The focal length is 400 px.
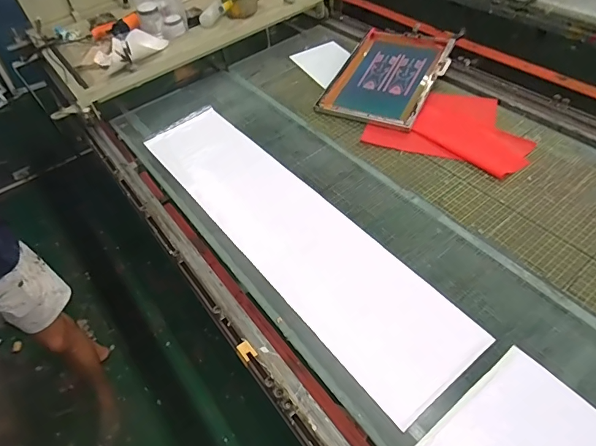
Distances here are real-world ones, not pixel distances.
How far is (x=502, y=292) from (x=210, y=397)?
118.5 centimetres

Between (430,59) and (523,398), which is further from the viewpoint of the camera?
(430,59)

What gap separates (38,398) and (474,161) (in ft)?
6.270

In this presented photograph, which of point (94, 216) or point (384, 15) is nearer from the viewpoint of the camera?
point (94, 216)

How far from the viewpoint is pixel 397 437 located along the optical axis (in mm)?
847

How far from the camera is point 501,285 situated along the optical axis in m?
1.055

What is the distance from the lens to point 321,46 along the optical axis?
1972 millimetres

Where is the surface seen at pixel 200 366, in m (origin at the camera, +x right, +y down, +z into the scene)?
(-0.414, 0.612, 1.708)

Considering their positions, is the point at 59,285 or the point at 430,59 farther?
the point at 430,59

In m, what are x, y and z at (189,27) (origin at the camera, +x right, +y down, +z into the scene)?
(-0.508, -0.917, 1.883)

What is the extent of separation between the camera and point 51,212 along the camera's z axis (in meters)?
2.299

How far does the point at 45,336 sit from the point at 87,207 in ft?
3.897

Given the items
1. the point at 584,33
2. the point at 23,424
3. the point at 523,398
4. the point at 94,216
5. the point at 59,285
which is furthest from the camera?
the point at 94,216

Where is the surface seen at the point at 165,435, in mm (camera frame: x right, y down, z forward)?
(-522, 842, 1586)

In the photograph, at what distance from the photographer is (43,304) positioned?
121.4 centimetres

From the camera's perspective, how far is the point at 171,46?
1721 millimetres

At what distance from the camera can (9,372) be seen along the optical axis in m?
1.614

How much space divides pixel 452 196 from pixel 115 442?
5.134 feet

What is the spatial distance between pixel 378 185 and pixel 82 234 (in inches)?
69.79

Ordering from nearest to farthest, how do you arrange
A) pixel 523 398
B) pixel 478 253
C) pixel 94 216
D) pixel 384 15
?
pixel 523 398 → pixel 478 253 → pixel 94 216 → pixel 384 15

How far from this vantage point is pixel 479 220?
3.905 feet

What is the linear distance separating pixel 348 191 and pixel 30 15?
6.122ft

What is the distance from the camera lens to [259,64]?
1991 millimetres
